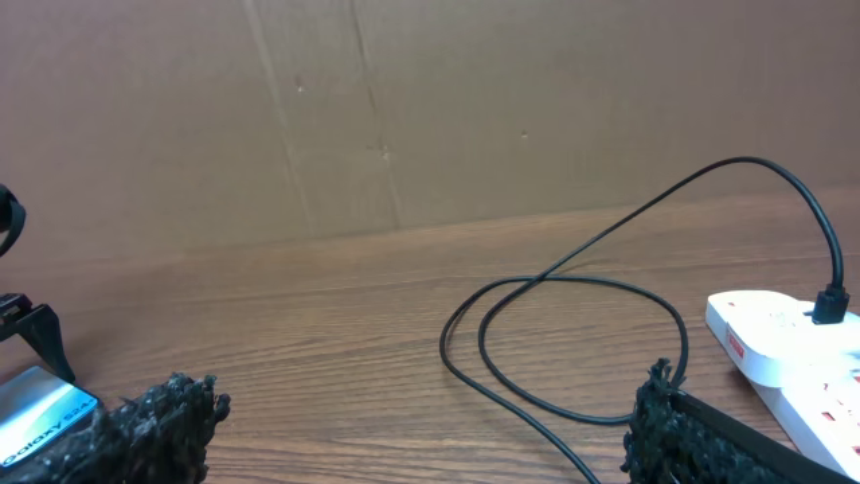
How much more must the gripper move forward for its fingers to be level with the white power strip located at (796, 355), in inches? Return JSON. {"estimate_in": 5.1}
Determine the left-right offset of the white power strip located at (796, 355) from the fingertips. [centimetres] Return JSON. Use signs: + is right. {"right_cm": 21.5}
